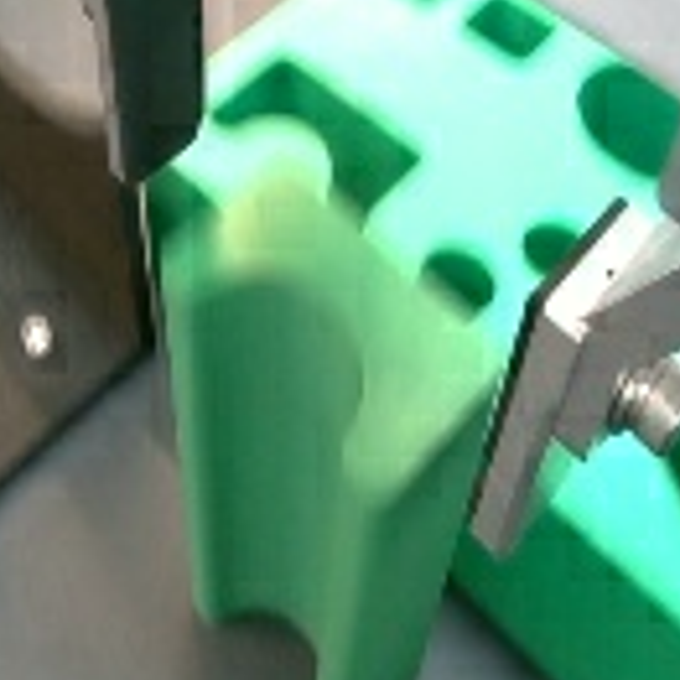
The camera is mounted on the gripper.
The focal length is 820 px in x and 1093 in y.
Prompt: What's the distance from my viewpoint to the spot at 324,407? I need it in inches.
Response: 6.6 inches

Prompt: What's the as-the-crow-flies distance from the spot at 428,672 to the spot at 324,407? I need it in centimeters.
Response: 8.6 centimeters

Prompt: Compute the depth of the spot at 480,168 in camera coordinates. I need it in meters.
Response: 0.257 meters

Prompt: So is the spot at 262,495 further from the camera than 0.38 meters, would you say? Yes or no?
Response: no

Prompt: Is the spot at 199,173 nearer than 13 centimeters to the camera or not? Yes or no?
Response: no

